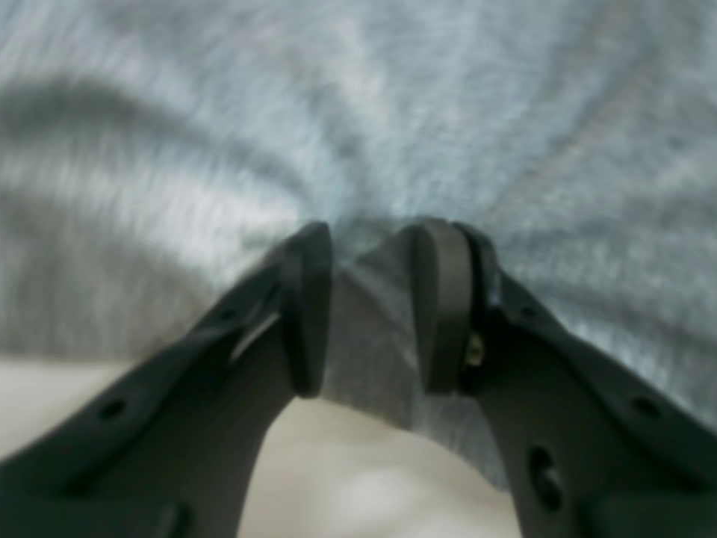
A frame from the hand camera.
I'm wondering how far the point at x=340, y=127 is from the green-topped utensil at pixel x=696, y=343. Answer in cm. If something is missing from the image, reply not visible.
not visible
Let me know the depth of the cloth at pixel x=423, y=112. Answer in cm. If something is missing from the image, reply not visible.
11.4 centimetres
